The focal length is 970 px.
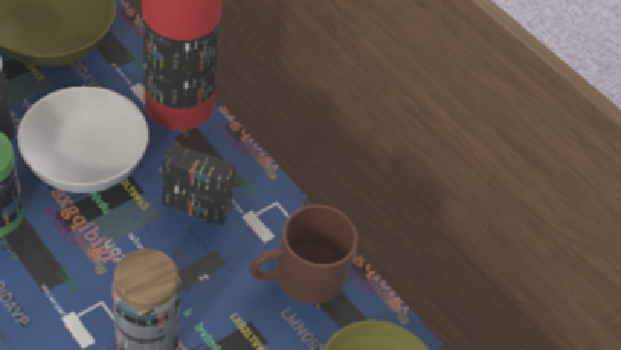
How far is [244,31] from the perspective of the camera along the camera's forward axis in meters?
1.56

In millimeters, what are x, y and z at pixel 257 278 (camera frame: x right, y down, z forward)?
(-59, 113, 1055)

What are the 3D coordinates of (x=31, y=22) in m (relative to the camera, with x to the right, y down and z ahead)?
(-0.369, -0.202, 1.279)

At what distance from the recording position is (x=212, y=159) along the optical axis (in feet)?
3.53

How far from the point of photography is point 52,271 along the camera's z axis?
3.470 ft

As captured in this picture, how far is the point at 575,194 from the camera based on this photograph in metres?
1.12

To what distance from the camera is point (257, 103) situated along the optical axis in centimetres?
163.9

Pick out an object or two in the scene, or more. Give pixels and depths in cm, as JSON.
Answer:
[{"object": "bowl", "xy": [48, 12], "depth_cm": 129.2}]

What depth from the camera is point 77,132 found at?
46.19 inches

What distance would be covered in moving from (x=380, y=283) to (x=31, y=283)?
39.0cm

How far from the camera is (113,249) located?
1085 millimetres

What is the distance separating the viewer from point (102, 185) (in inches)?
42.67
